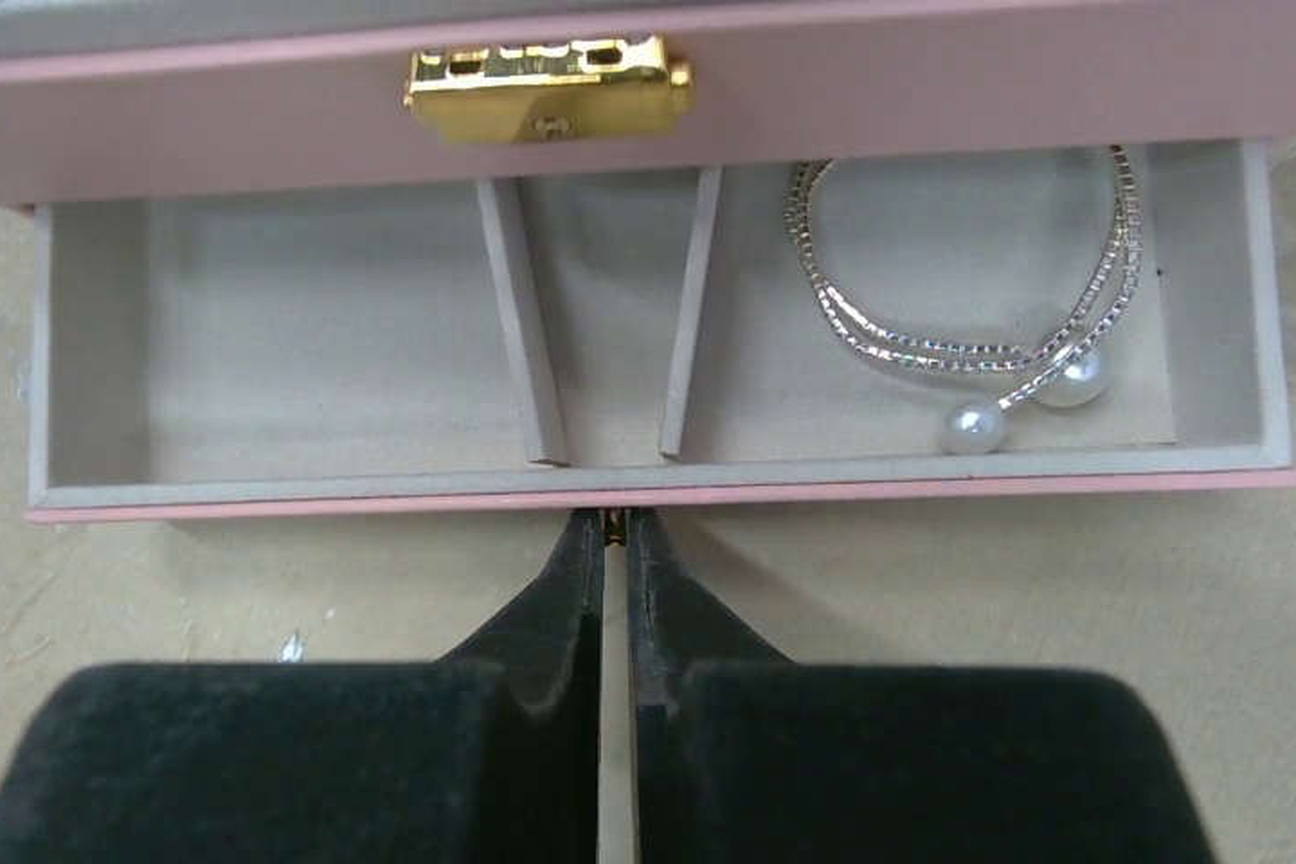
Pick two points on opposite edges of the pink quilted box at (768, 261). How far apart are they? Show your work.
Physical span ≈ 21.8 cm
Endpoints: (42, 261), (1271, 261)
Span in pixels = 1271 − 42 = 1229 px
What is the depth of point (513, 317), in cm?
14.1
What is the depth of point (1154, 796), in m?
0.031
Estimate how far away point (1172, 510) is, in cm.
15.6
